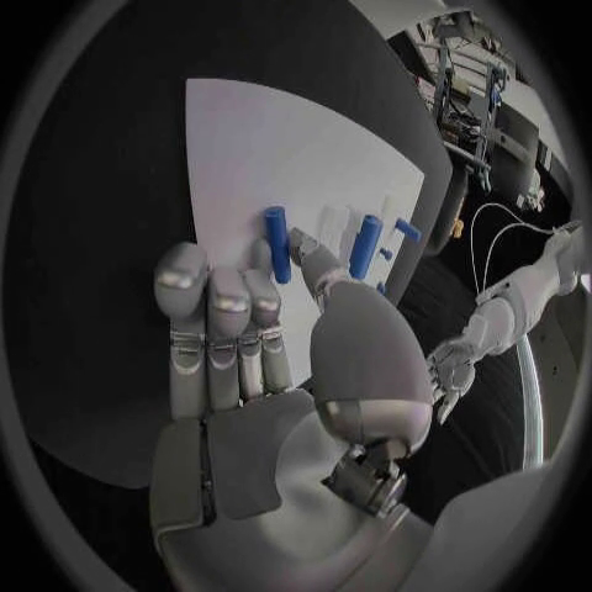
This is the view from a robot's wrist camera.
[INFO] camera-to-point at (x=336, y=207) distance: 14.6 cm
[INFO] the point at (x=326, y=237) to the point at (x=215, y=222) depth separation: 6.2 cm
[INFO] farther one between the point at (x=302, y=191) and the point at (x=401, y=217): The point at (x=401, y=217)
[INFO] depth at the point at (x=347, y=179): 13.5 cm
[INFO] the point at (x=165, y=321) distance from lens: 10.8 cm
